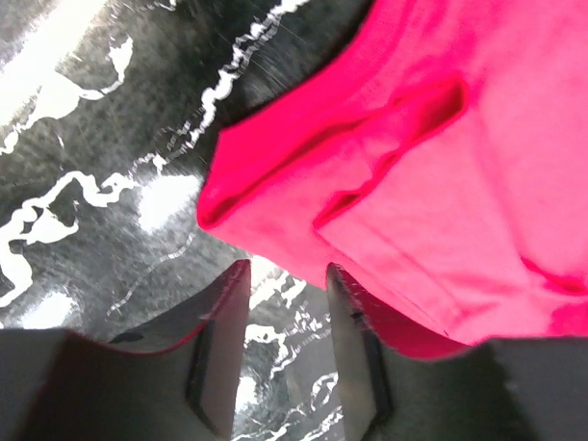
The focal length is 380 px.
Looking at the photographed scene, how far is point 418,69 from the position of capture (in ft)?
0.60

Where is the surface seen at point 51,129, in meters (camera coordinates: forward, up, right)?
(0.152, 0.037, -0.099)

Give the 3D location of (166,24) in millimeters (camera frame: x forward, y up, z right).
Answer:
(145, 76, -50)

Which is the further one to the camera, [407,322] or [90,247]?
[90,247]

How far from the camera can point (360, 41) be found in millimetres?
166

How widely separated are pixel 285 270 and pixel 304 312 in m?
0.05

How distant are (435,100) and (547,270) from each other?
0.20 meters

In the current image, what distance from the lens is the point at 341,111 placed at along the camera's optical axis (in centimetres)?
18.1

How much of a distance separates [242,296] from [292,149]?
8.4 centimetres

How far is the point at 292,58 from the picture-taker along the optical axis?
16.5cm

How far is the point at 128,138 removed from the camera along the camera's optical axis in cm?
16.2

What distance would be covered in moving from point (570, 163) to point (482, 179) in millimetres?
80

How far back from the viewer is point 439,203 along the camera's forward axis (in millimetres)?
217

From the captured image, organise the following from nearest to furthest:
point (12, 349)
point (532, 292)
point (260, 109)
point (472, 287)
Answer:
point (12, 349), point (260, 109), point (472, 287), point (532, 292)

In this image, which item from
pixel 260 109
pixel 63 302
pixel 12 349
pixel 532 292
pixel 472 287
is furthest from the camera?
pixel 532 292

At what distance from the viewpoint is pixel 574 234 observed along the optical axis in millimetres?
288

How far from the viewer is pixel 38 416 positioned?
3.1cm

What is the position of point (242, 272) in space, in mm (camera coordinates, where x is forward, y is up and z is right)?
(127, -18, -18)

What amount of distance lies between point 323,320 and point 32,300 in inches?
6.72

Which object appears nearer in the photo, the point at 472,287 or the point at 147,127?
the point at 147,127

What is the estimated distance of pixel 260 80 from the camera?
0.17 metres

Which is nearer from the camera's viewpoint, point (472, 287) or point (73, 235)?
point (73, 235)

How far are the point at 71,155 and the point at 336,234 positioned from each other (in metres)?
0.13
